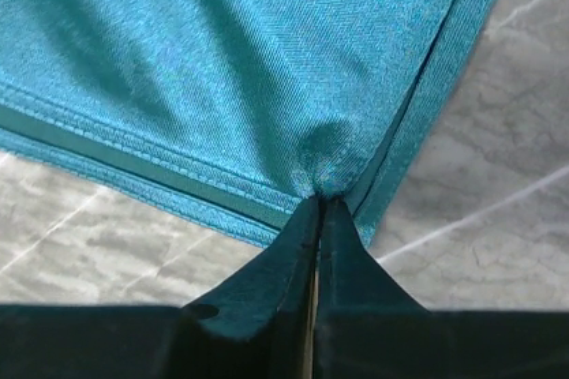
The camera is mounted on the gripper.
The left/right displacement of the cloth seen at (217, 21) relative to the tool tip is 0.025 meters left.
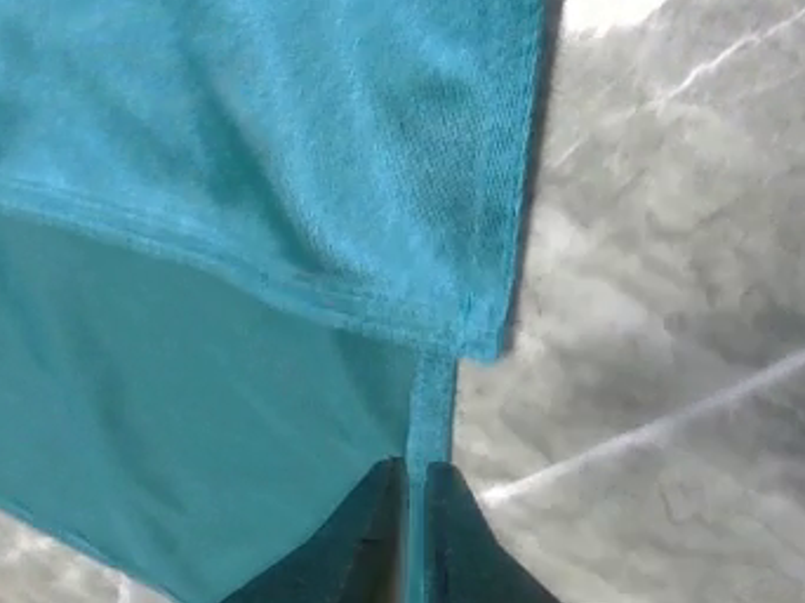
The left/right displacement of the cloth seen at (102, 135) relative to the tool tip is 0.065 meters left.
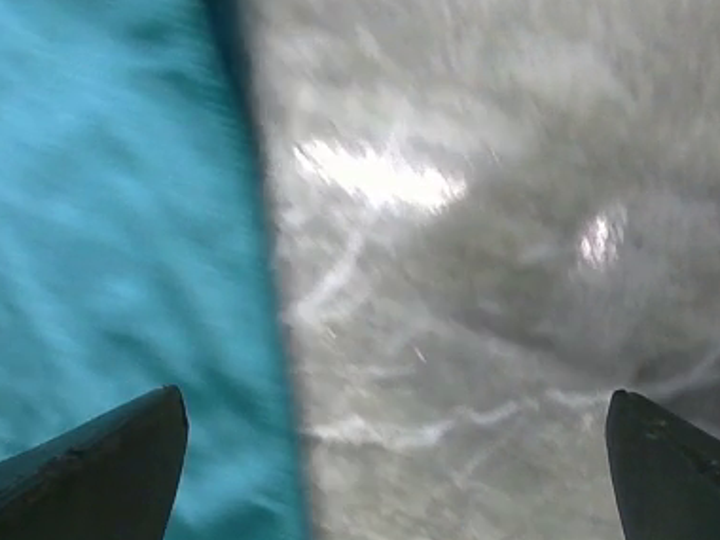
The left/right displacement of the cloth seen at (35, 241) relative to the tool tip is 0.116 meters left.
